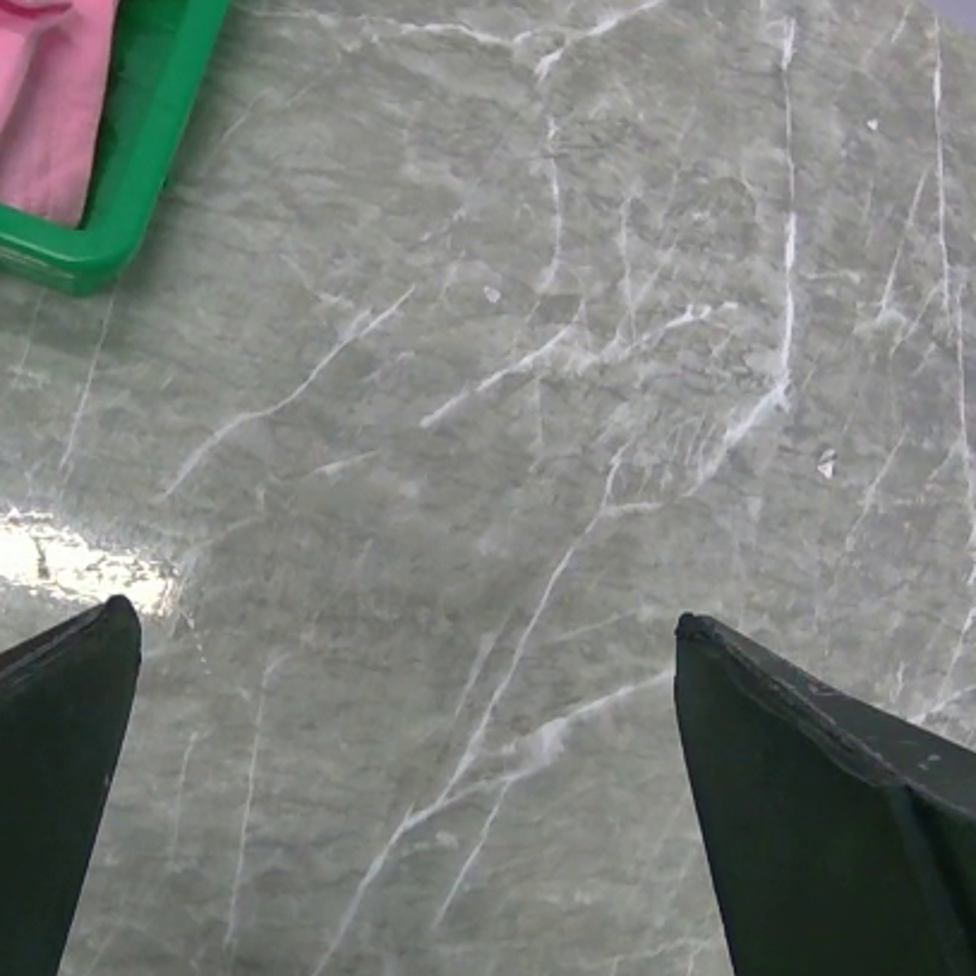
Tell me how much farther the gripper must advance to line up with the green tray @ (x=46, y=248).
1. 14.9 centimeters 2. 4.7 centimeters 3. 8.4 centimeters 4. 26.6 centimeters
1

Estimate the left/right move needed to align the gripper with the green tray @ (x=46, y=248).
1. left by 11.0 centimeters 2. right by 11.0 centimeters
1

